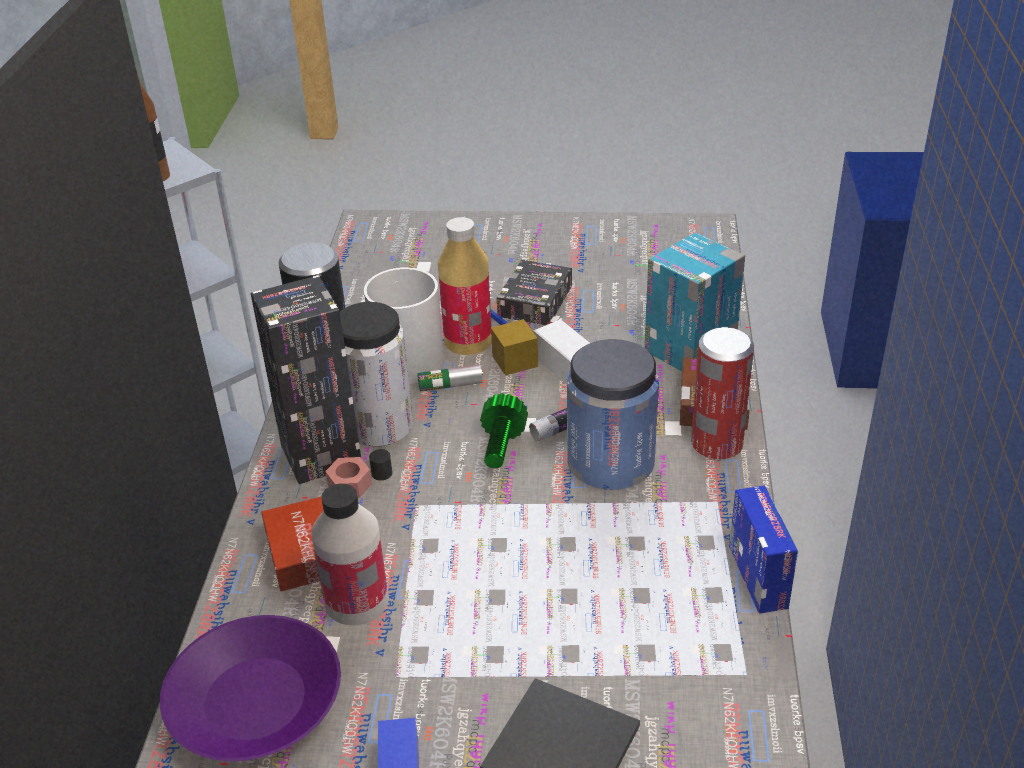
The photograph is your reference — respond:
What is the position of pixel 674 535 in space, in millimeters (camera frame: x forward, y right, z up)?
(1142, 155, -144)

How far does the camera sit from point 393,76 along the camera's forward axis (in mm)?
4180

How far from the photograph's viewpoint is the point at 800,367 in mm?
2804

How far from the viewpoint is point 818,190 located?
3.454 m

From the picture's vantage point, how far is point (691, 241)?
1.322 metres

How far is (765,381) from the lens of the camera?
9.078ft

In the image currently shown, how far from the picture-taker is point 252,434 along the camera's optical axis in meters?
2.652

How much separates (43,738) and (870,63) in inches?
142.66

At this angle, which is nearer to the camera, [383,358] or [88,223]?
[383,358]

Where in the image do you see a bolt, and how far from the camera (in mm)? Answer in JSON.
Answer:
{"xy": [502, 425], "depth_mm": 1227}

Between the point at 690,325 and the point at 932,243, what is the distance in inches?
15.86

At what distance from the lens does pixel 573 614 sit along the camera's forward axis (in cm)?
106.9

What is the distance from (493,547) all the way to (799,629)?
1.221m

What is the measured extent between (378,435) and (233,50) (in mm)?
3193

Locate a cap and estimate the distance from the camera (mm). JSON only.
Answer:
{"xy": [380, 464], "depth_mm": 1203}

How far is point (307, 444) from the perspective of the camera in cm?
119.0

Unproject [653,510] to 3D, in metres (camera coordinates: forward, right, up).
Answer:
(1.169, 0.138, -0.123)

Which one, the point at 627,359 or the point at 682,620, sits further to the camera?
the point at 627,359

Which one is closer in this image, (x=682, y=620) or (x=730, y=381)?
(x=682, y=620)
